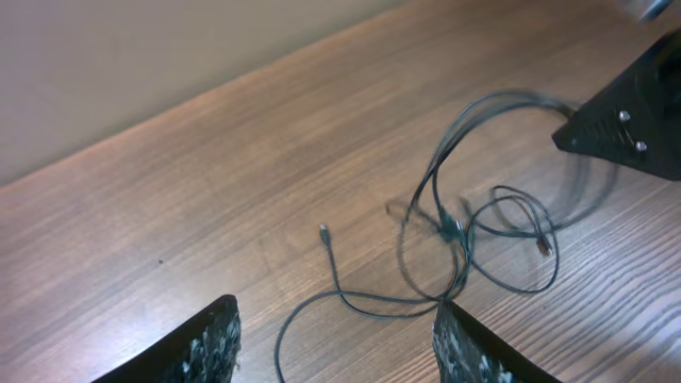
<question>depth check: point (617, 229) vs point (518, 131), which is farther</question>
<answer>point (518, 131)</answer>
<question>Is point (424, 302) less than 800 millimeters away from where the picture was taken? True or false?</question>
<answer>true</answer>
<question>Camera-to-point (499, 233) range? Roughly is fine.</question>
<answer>462 millimeters</answer>
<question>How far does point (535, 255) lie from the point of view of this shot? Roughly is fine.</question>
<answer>448 millimeters</answer>
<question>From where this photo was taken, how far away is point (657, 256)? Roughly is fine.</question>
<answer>441 millimeters</answer>
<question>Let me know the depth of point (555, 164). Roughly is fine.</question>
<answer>500 millimeters</answer>
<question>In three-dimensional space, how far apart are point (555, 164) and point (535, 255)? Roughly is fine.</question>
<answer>147 millimeters</answer>
